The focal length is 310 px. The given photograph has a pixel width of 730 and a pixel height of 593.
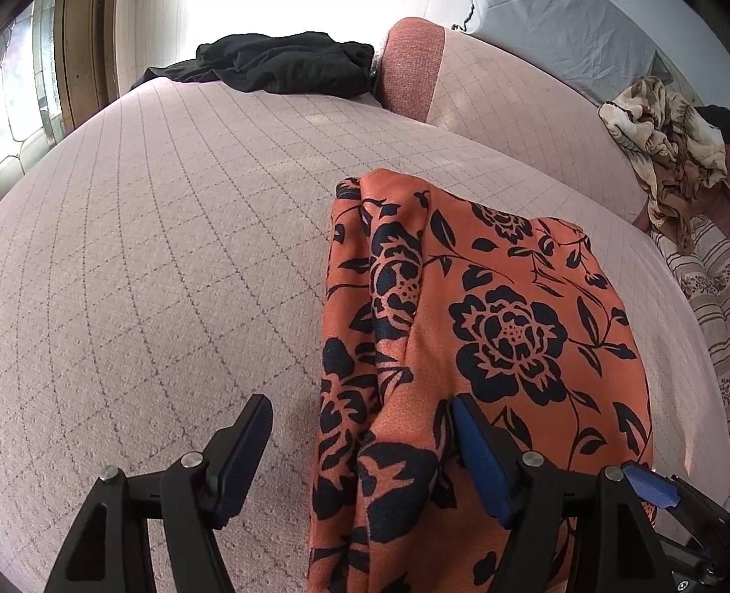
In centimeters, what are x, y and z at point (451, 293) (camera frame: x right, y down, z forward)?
(4.2, -0.2, 14.6)

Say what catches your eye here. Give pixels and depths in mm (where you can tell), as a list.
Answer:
- quilted pink cushion (160, 256): 169 mm
- beige patterned cloth (668, 136)
- black garment (279, 66): 356 mm
- orange floral garment (483, 335): 136 mm

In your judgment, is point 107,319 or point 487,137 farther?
point 487,137

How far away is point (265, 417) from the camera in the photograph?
0.333 ft

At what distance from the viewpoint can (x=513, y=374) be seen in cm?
12.7

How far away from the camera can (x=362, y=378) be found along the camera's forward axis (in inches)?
4.63

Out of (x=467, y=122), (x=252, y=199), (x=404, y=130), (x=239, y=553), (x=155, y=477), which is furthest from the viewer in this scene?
(x=467, y=122)

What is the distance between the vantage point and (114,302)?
5.50 inches

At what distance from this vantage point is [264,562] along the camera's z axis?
8.5 cm

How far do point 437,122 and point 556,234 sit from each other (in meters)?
0.386

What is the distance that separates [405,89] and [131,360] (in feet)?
1.881

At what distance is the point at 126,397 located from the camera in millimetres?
111

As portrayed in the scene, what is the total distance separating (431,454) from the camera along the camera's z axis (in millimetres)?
84

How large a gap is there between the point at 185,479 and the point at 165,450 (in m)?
0.066

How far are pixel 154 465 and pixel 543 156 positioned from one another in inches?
28.49

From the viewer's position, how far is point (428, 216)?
0.587ft

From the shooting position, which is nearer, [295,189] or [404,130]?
[295,189]

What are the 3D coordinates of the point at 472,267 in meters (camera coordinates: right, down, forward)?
(0.060, -0.017, 0.165)
